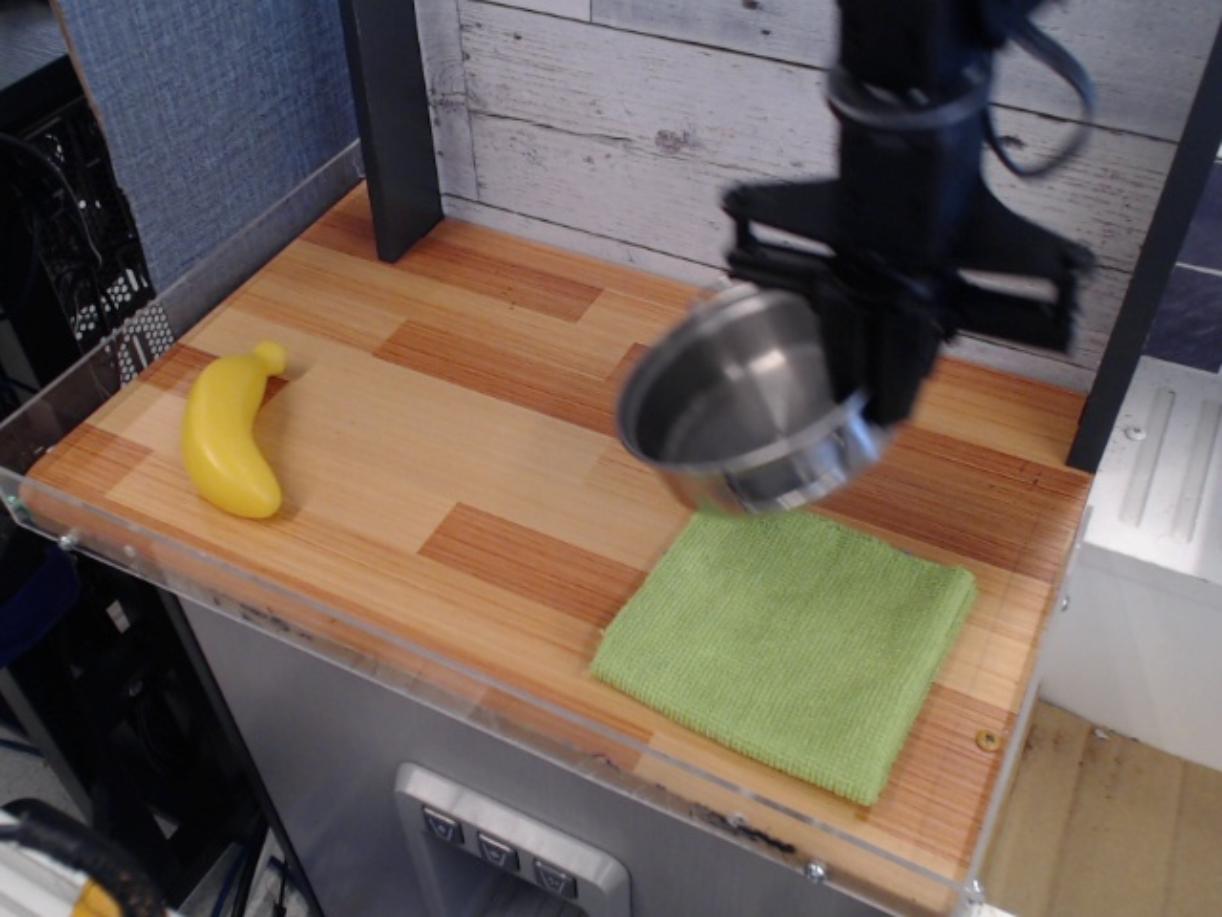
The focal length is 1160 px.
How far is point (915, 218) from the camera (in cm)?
30.3
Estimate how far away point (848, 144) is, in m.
0.296
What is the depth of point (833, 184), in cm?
33.7
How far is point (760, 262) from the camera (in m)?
0.347
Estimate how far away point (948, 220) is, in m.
0.309
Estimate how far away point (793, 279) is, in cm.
34.6
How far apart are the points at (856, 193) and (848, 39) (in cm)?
4.2
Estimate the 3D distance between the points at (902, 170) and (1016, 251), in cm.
4.1
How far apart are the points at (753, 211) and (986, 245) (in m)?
0.065
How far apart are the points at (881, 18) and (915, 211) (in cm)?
5.2
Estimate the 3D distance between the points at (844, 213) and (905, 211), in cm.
1.7
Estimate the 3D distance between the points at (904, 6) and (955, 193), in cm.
6.2
